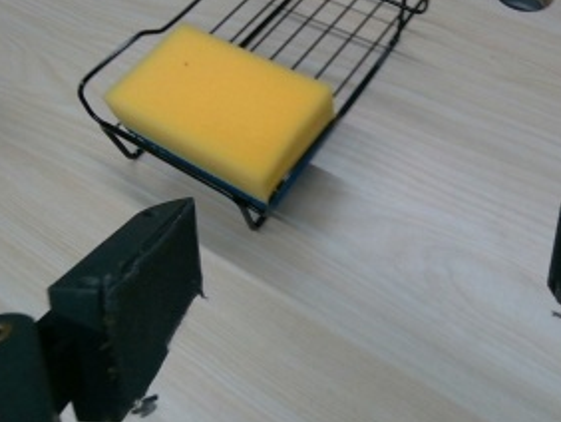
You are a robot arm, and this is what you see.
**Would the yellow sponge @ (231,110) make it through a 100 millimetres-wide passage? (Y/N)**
Y.

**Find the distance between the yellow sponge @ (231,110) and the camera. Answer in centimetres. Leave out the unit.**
23.1

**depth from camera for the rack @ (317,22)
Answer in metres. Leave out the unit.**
0.358

